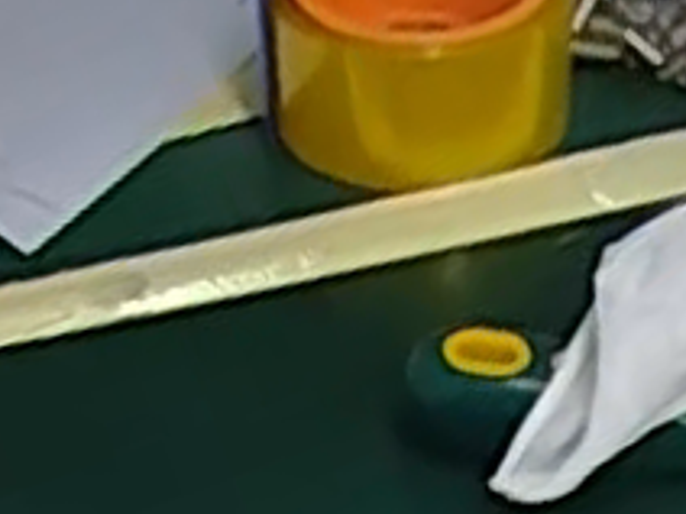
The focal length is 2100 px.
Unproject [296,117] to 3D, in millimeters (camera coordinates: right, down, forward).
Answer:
(-14, -43, 647)

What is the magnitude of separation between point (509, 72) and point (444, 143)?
0.096 ft

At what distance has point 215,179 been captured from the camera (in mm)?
646

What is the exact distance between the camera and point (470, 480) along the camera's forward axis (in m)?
0.500

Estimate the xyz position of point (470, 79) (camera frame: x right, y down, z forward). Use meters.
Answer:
(0.038, -0.053, 0.620)

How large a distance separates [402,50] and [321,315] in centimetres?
8.2

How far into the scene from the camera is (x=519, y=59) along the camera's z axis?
62.0 cm

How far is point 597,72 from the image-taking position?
2.217 ft

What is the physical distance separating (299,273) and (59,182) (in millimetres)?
81

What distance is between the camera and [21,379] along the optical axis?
581 mm

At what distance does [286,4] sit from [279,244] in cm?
7.6

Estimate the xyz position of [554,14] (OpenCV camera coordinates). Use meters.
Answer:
(0.063, -0.072, 0.620)

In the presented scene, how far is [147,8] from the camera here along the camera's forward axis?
0.724m

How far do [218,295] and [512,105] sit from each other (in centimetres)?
10.9

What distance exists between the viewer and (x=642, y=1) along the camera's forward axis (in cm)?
67.5

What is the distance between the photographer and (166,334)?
58.8cm

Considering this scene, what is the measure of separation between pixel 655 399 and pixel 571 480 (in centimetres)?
2.8

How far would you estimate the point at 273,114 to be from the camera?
65.3 cm
